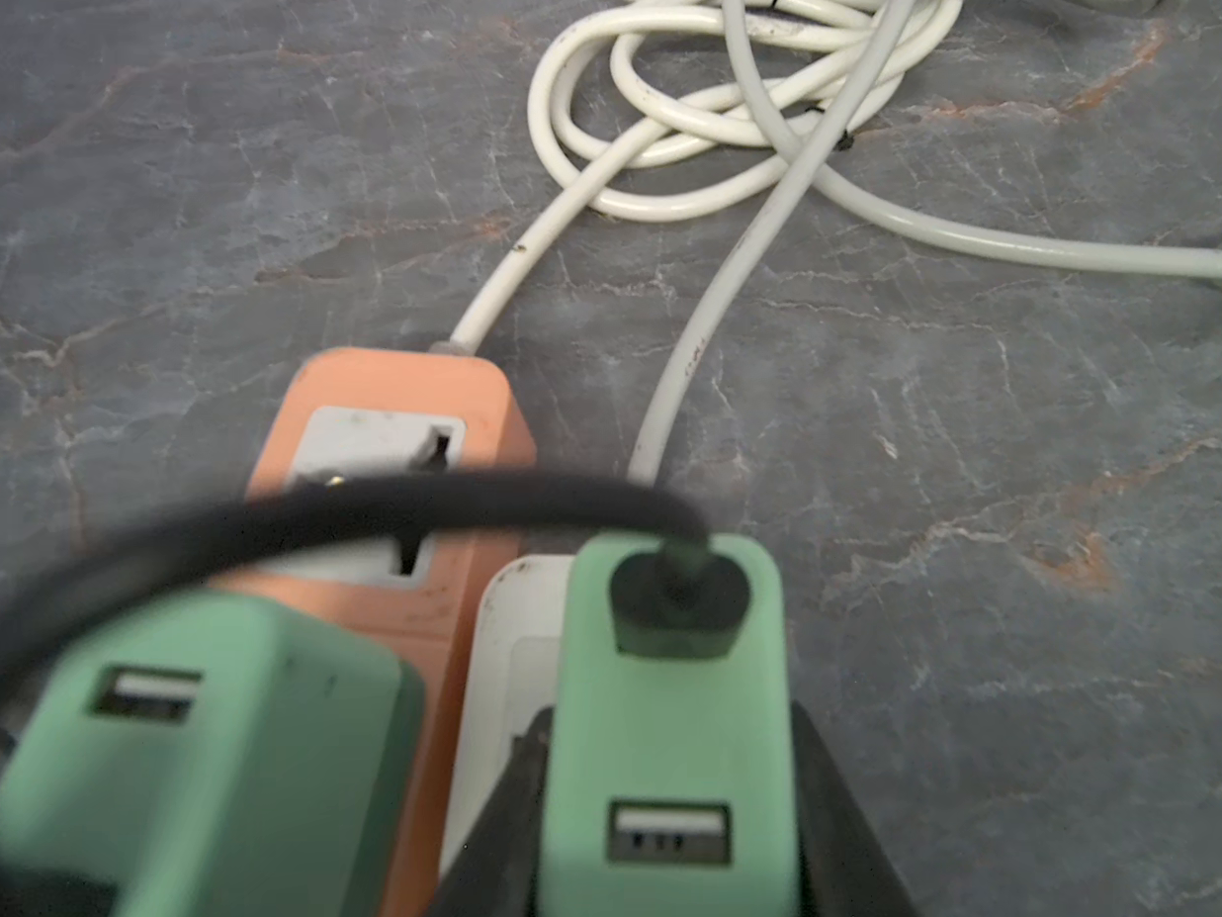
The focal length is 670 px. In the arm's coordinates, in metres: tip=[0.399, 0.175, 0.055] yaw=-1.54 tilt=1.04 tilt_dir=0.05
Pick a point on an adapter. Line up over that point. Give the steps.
Adapter: pixel (666, 783)
Going straight down, the gripper lands at: (664, 753)
Gap right in the picture ~ 0.002 m
Gap up in the picture ~ -0.005 m
Picture right, in the arm's axes = (cos(yaw), sin(yaw)) = (cos(-1.54), sin(-1.54)) = (0.031, -1.000)
Picture up, in the arm's axes = (-sin(yaw), cos(yaw)) = (1.000, 0.031)
Move = gap right * picture right + gap up * picture up = 0.002 * (0.031, -1.000) + (-0.005) * (1.000, 0.031) = (-0.005, -0.002) m
Goal = tip + move = (0.399, 0.175) + (-0.005, -0.002) = (0.394, 0.173) m
Length of the move = sqrt((-0.005)**2 + (-0.002)**2) = 0.005 m
Lined up to begin with (within 0.02 m)? 0.005 < 0.02, so yes
